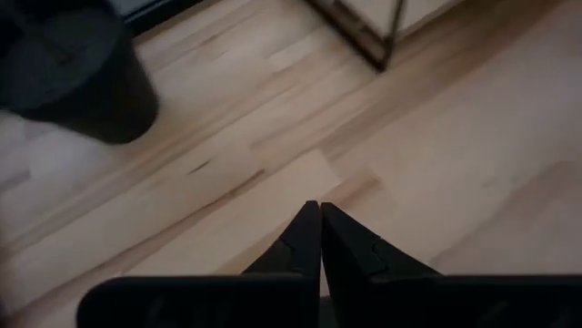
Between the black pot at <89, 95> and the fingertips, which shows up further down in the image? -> The fingertips are further down in the image.
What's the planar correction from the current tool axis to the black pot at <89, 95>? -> Shift it 16.4 cm to the left and 3.1 cm up.
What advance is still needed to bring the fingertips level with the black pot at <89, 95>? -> 12.9 cm.
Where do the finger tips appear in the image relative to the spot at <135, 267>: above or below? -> In the image, the finger tips are above the spot at <135, 267>.
